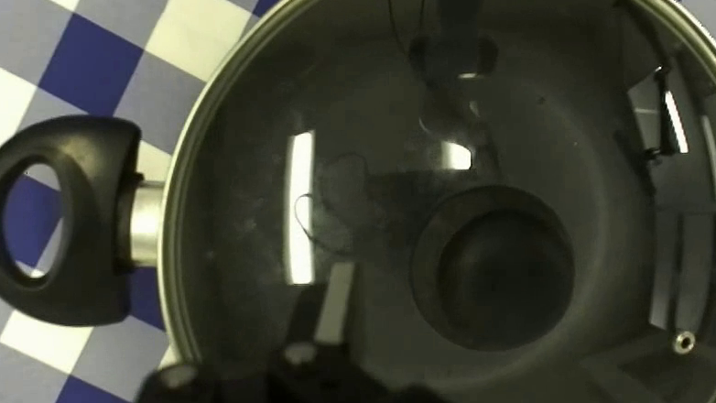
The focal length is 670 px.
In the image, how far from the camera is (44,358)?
38.0 centimetres

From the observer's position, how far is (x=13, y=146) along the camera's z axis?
26.3cm

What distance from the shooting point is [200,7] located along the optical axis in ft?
1.195

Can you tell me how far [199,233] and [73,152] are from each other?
0.055 m

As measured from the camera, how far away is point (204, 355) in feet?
0.916

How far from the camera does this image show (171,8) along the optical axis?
0.365m

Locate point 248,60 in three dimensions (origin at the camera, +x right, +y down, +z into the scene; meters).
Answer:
(-0.041, -0.053, 0.260)

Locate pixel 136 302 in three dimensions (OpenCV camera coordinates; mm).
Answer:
(-119, 55, 377)

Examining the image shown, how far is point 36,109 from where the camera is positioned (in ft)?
1.215

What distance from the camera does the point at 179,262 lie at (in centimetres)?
27.3

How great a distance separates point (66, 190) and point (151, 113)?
0.364 ft

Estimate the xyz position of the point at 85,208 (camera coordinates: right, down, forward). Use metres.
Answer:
(-0.103, 0.003, 0.266)

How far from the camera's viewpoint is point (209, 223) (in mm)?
282

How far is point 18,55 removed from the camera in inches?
14.51

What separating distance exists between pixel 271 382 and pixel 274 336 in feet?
0.618

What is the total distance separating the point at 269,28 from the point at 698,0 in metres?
0.247

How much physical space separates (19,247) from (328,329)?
11.94 inches
